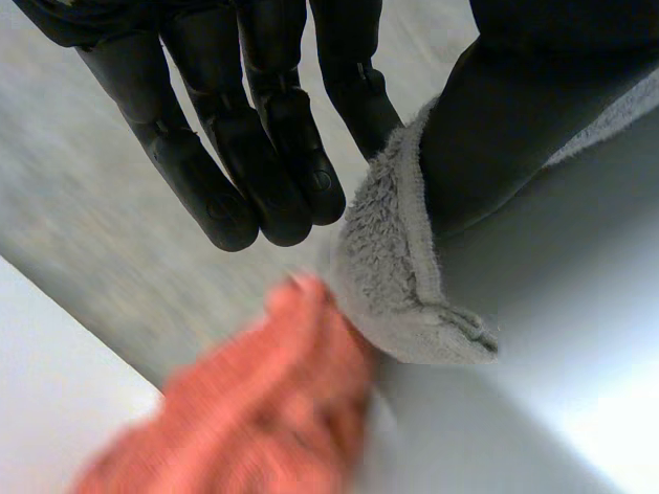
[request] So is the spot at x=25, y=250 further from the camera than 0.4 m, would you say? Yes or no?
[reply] yes
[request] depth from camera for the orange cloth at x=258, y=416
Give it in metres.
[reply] 0.215 m
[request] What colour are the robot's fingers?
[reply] The robot's fingers are black.
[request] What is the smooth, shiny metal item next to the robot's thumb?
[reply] The item next to the thumb isn't smooth metal; it's a soft, fuzzy piece of fabric.
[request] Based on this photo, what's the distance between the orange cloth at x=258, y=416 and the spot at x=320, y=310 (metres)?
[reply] 0.095 m
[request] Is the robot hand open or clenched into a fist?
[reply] The hand is open, with its fingers extended.
